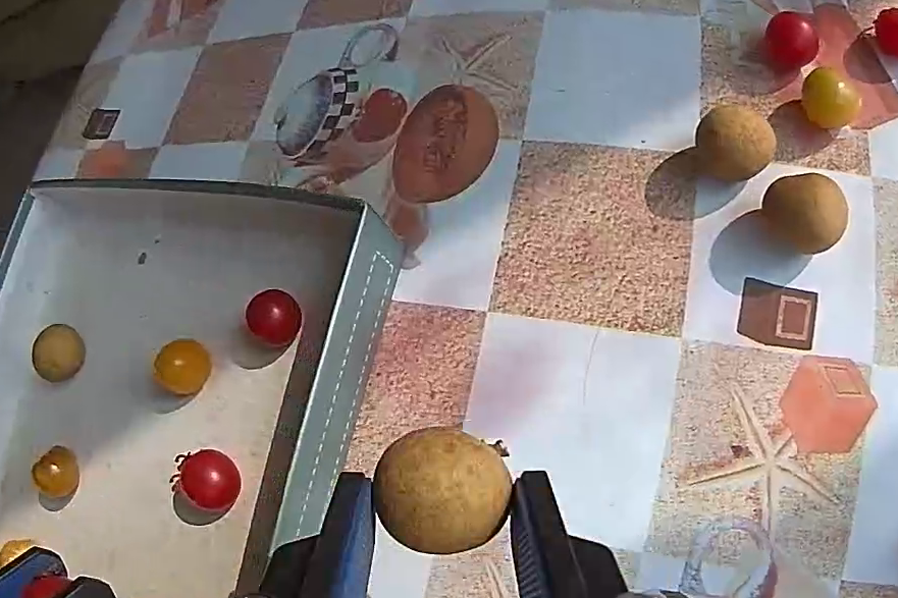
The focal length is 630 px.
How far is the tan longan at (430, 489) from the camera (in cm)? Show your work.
True size ≈ 2.5 cm
Endpoints: (374, 486), (509, 495)
Size in the image = √((509 - 374)² + (495 - 486)²) = 135 px
Depth = focal length × true size / size in the image = 630 × 2.5 / 135 = 11.7 cm
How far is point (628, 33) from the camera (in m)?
0.22
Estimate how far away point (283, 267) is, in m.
0.24
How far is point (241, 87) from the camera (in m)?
0.28
